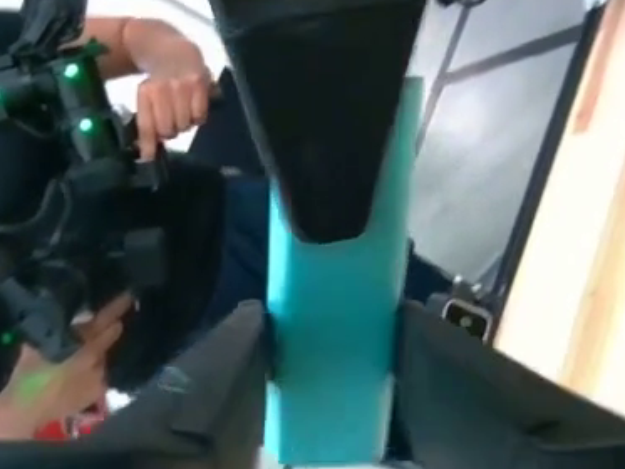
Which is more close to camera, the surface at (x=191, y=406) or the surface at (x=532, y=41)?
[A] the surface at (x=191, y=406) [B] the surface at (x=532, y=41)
[A] the surface at (x=191, y=406)

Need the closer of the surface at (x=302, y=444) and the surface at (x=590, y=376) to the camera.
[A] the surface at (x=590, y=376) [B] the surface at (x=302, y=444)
[B] the surface at (x=302, y=444)

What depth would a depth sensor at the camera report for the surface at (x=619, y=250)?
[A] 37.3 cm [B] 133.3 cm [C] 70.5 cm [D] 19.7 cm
[A] 37.3 cm

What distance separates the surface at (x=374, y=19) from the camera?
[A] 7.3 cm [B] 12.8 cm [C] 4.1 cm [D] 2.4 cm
[A] 7.3 cm

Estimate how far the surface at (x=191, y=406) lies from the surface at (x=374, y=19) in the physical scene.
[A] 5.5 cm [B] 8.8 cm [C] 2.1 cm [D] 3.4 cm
[A] 5.5 cm

